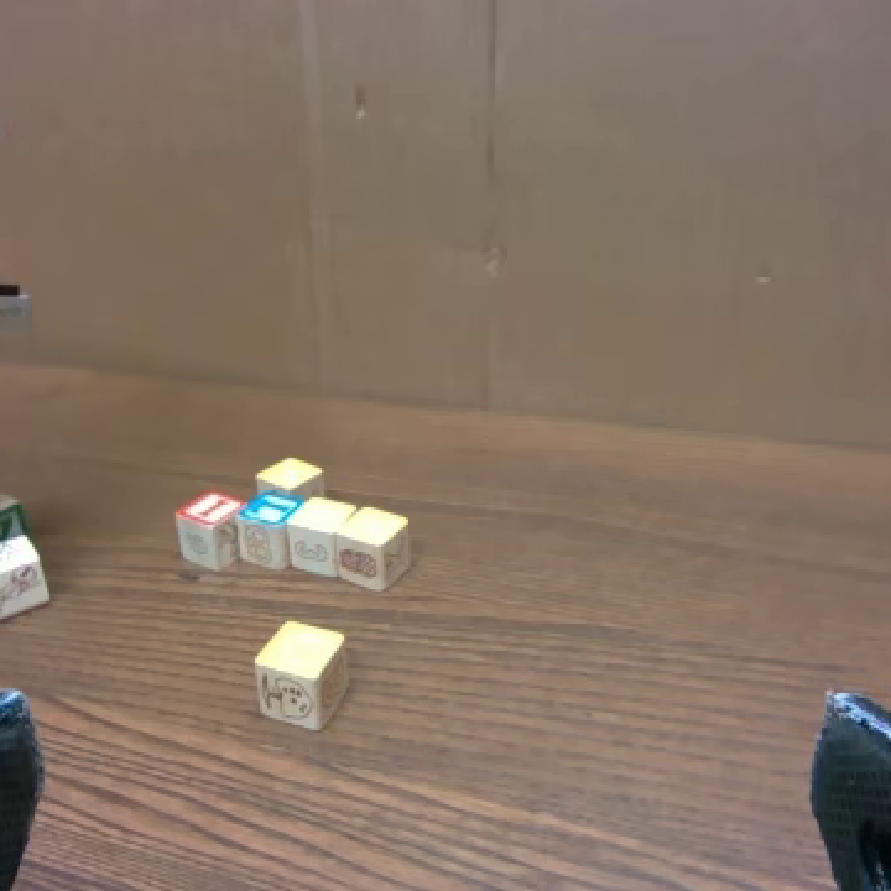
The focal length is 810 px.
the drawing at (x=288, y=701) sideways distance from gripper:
Left 2.3 inches
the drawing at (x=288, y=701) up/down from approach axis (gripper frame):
Down 6.7 inches
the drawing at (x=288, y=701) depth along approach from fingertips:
7.6 inches
